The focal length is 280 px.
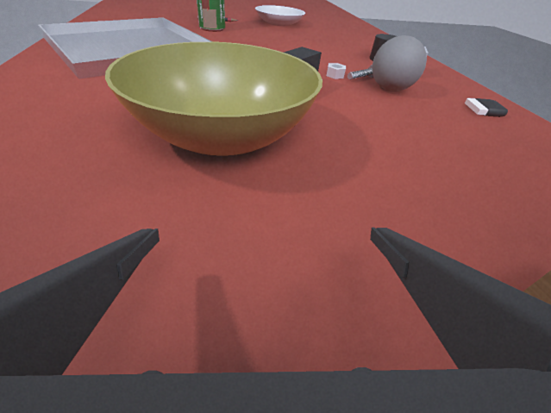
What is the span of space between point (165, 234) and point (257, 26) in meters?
0.616

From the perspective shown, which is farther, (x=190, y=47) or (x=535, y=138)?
(x=535, y=138)

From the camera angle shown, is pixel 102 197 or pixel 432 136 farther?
pixel 432 136

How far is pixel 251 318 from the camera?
0.143 m

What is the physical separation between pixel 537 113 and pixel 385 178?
2.643 m

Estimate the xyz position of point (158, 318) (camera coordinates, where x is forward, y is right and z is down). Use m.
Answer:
(0.139, -0.058, 0.056)

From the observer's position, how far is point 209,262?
16.6 cm

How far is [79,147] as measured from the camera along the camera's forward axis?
23.9cm

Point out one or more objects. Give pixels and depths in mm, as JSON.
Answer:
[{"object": "tray", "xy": [109, 40], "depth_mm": 454}, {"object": "bolt", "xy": [361, 73], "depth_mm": 412}, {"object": "ball", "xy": [399, 63], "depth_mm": 349}, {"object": "plug", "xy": [486, 107], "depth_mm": 354}, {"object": "nut", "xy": [335, 71], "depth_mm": 408}, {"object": "bowl", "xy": [215, 91], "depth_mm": 305}]

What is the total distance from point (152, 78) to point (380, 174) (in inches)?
9.05

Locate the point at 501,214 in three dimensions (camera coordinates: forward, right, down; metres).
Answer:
(0.219, 0.176, 0.006)

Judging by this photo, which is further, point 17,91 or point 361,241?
point 17,91

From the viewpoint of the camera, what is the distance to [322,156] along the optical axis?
0.259m

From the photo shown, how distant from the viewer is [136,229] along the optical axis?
17.9cm

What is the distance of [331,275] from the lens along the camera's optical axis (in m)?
0.166

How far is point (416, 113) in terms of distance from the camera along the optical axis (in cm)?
34.7

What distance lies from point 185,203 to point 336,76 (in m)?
0.323

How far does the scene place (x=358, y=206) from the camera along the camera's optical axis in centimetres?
21.2
